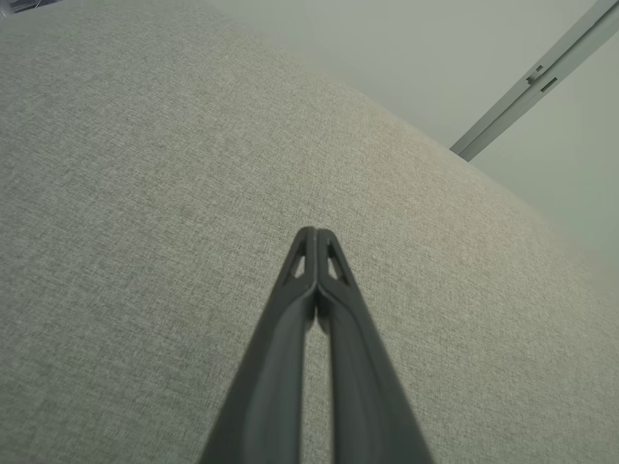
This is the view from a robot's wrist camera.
[INFO] est. distance the surface at 404,369 to the surface at 86,207: 19.1 cm.
[INFO] the surface at 189,32 distance to camera: 27.1 cm.
[INFO] depth to the surface at 100,284: 13.4 cm.
[INFO] est. distance the surface at 100,284 to the surface at 189,32: 24.4 cm.
[INFO] the surface at 51,119 distance from the surface at 104,127: 2.6 cm.
[INFO] depth gap the surface at 404,369 vs the surface at 86,207: 3.8 cm.
